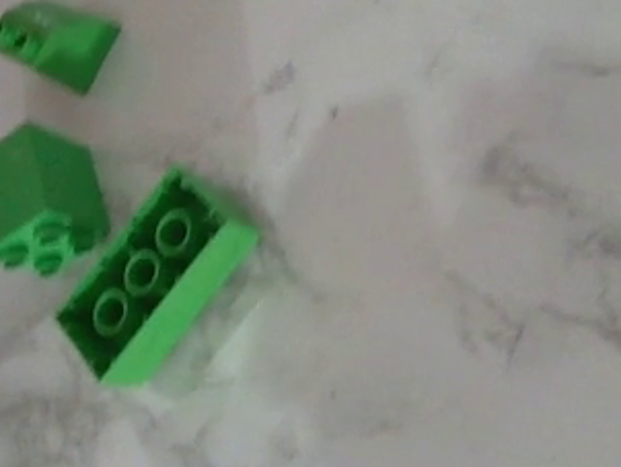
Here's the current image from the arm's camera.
The longer green lego seen at 186,243 sits 25 cm from the camera.
To fit around the longer green lego seen at 186,243, the fingers should spread 4 cm.
In real life, the longer green lego seen at 186,243 is about 7 cm long.
